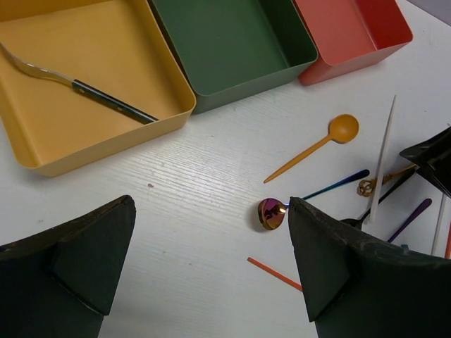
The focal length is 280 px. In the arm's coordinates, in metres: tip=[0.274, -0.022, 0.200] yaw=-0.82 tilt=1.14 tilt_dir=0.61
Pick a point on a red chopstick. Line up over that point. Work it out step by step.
Red chopstick: pixel (275, 273)
Going straight down, the gripper lands at: (166, 221)
Error right in the picture ~ 0.140 m
Error up in the picture ~ -0.062 m
Picture right, in the arm's axes = (cos(yaw), sin(yaw)) = (cos(-0.82), sin(-0.82)) = (0.682, -0.731)
Picture up, in the arm's axes = (-sin(yaw), cos(yaw)) = (0.731, 0.682)
Move = error right * picture right + error up * picture up = 0.140 * (0.682, -0.731) + (-0.062) * (0.731, 0.682) = (0.050, -0.145) m
Goal = tip + move = (0.274, -0.022) + (0.050, -0.145) = (0.324, -0.167) m
Length of the move = sqrt(0.050**2 + (-0.145)**2) = 0.153 m
Lined up before moving (within 0.02 m)? 0.153 >= 0.02, so no
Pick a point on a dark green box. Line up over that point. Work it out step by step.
Dark green box: pixel (232, 42)
Going straight down, the gripper lands at: (166, 221)
Error right in the picture ~ 0.080 m
Error up in the picture ~ 0.255 m
Picture right, in the arm's axes = (cos(yaw), sin(yaw)) = (cos(-0.82), sin(-0.82)) = (0.682, -0.731)
Picture up, in the arm's axes = (-sin(yaw), cos(yaw)) = (0.731, 0.682)
Move = error right * picture right + error up * picture up = 0.080 * (0.682, -0.731) + 0.255 * (0.731, 0.682) = (0.241, 0.115) m
Goal = tip + move = (0.274, -0.022) + (0.241, 0.115) = (0.515, 0.093) m
Length of the move = sqrt(0.241**2 + 0.115**2) = 0.267 m
Lined up before moving (within 0.02 m)? 0.267 >= 0.02, so no
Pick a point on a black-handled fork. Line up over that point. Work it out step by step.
Black-handled fork: pixel (106, 101)
Going straight down, the gripper lands at: (166, 221)
Error right in the picture ~ -0.079 m
Error up in the picture ~ 0.137 m
Picture right, in the arm's axes = (cos(yaw), sin(yaw)) = (cos(-0.82), sin(-0.82)) = (0.682, -0.731)
Picture up, in the arm's axes = (-sin(yaw), cos(yaw)) = (0.731, 0.682)
Move = error right * picture right + error up * picture up = -0.079 * (0.682, -0.731) + 0.137 * (0.731, 0.682) = (0.046, 0.151) m
Goal = tip + move = (0.274, -0.022) + (0.046, 0.151) = (0.320, 0.129) m
Length of the move = sqrt(0.046**2 + 0.151**2) = 0.158 m
Lined up before moving (within 0.02 m)? 0.158 >= 0.02, so no
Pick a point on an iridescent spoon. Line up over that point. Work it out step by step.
Iridescent spoon: pixel (271, 213)
Going straight down, the gripper lands at: (166, 221)
Error right in the picture ~ 0.123 m
Error up in the picture ~ 0.011 m
Picture right, in the arm's axes = (cos(yaw), sin(yaw)) = (cos(-0.82), sin(-0.82)) = (0.682, -0.731)
Picture up, in the arm's axes = (-sin(yaw), cos(yaw)) = (0.731, 0.682)
Move = error right * picture right + error up * picture up = 0.123 * (0.682, -0.731) + 0.011 * (0.731, 0.682) = (0.092, -0.082) m
Goal = tip + move = (0.274, -0.022) + (0.092, -0.082) = (0.366, -0.104) m
Length of the move = sqrt(0.092**2 + (-0.082)**2) = 0.123 m
Lined up before moving (within 0.02 m)? 0.123 >= 0.02, so no
